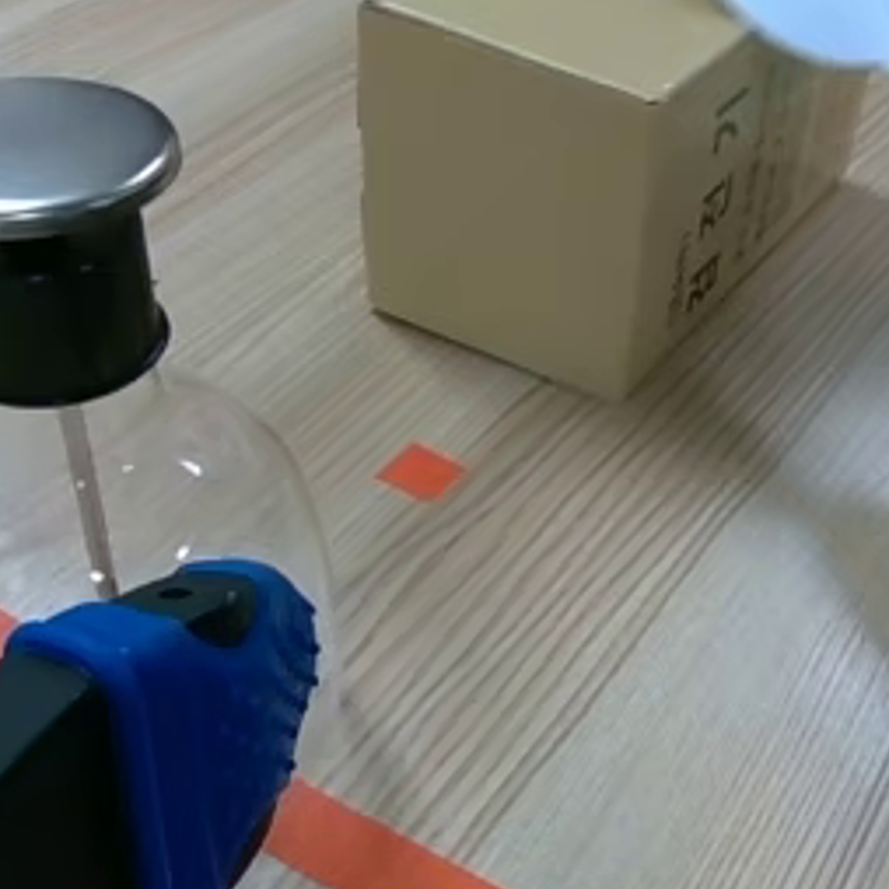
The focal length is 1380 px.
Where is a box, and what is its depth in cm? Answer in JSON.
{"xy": [593, 152], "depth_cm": 37.5}
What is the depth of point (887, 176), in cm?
53.4
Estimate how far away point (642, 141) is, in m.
0.365
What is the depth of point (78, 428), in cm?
23.8
